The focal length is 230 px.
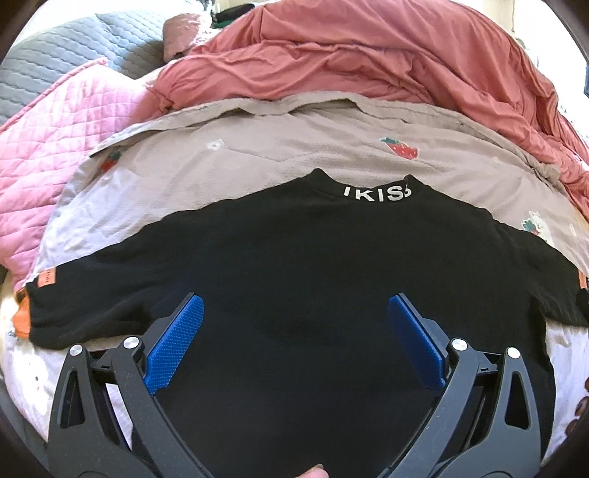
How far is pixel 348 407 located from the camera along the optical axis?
0.401ft

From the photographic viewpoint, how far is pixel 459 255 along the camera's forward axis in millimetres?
197

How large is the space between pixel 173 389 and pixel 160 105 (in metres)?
0.706

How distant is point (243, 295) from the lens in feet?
0.598

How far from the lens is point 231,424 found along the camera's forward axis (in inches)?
4.45

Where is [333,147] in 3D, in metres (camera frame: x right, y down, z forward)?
(0.058, -0.128, 0.314)

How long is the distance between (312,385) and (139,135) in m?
0.495

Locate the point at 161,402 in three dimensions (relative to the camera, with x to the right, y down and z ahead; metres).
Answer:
(-0.102, 0.129, 0.116)

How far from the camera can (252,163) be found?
1.020ft

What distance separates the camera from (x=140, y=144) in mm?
351

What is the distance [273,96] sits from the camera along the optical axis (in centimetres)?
40.9

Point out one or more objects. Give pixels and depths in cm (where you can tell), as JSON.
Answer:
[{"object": "pink quilted blanket", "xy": [55, 128]}, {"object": "rumpled coral-red duvet", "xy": [350, 59], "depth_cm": 38.1}, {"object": "black sweatshirt", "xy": [294, 265], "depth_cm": 20.1}]

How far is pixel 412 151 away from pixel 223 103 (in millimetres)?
370

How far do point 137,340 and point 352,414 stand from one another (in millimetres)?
143

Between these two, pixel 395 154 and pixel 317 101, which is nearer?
pixel 395 154

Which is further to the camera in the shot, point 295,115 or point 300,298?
point 295,115

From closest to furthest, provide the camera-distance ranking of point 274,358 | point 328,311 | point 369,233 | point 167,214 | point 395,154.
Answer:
1. point 274,358
2. point 328,311
3. point 369,233
4. point 167,214
5. point 395,154

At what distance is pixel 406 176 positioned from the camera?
0.883 ft
